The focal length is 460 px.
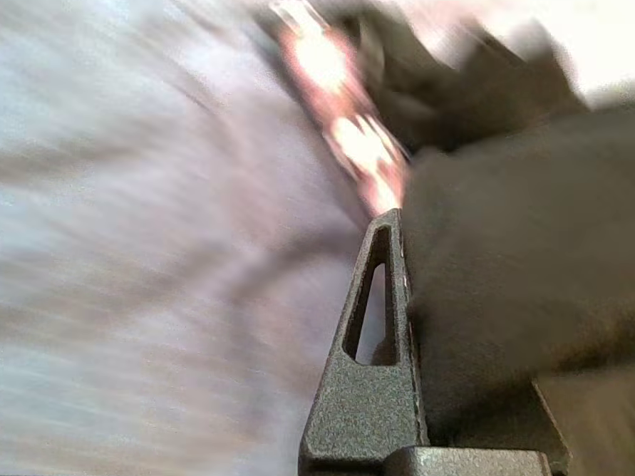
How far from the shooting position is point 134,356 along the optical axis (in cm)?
18.8

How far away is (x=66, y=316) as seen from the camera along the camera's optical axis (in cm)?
18.5

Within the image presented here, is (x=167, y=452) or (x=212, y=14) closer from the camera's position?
(x=167, y=452)

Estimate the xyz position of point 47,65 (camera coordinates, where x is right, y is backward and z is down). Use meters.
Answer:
(-0.118, -0.217, -0.076)

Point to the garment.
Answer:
(589, 249)

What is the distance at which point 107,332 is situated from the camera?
18.8 cm

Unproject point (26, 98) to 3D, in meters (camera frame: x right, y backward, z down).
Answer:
(-0.122, -0.209, -0.059)

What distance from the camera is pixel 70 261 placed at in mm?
192

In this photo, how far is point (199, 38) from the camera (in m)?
0.25

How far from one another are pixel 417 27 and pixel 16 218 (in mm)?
250

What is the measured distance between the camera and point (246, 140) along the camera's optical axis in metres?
0.23

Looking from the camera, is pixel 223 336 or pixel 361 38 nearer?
pixel 223 336

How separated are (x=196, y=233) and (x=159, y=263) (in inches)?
0.80

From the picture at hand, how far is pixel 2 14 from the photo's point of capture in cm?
21.9

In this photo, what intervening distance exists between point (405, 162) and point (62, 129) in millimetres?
156

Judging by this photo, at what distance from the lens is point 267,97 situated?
247 millimetres

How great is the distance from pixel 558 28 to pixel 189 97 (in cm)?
30.2

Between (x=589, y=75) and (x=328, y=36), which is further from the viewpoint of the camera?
(x=589, y=75)
